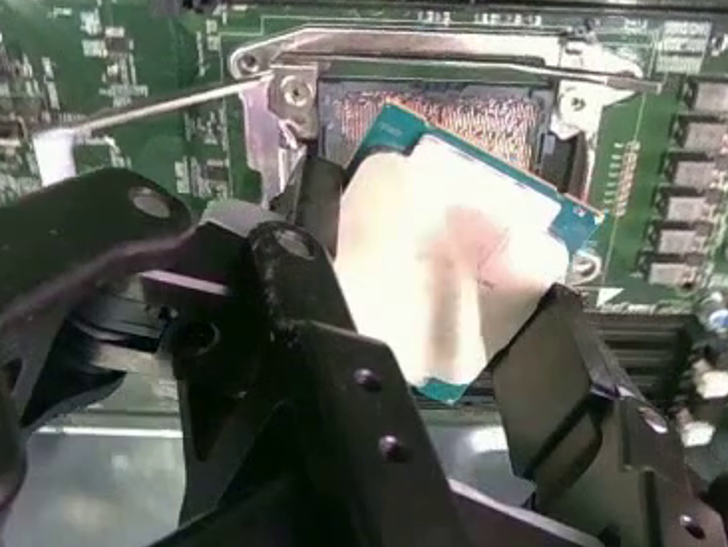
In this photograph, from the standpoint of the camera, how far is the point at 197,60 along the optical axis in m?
0.200

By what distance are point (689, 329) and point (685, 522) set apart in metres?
0.153

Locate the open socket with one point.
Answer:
(432, 106)

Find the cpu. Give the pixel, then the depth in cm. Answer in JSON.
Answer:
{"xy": [432, 267], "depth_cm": 14.4}

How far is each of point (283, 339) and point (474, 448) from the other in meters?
0.180

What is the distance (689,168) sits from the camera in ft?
0.673

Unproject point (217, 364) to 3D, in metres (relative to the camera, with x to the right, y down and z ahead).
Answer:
(-0.020, 0.013, 0.107)

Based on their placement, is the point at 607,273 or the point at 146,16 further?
the point at 607,273

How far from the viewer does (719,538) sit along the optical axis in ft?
0.304

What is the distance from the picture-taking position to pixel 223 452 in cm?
9.7

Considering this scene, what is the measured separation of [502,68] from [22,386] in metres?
0.147

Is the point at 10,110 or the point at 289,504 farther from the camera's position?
the point at 10,110

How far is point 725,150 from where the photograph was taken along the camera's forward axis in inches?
8.18

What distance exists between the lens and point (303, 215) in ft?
0.416

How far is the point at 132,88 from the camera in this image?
0.205m

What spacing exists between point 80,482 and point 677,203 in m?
0.194

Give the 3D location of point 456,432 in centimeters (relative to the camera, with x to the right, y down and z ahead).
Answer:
(3.1, 5.3, 26.1)

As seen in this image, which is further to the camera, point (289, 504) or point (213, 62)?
point (213, 62)

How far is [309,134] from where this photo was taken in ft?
0.674
